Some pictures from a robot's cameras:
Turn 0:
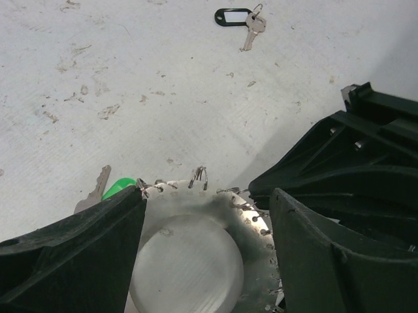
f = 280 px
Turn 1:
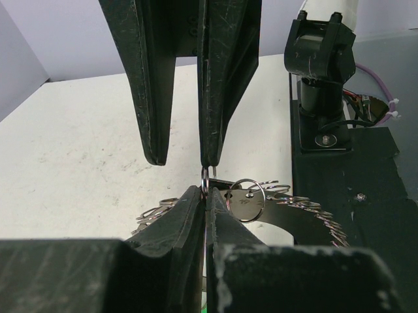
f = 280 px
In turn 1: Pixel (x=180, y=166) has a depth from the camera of 45 cm.
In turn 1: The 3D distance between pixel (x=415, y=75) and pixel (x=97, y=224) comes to 59 cm.
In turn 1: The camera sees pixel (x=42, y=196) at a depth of 47 cm.
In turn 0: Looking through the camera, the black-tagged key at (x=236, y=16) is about 33 cm away.
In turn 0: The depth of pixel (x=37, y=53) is 27 cm.
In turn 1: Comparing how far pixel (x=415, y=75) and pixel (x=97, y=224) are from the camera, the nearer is pixel (x=97, y=224).
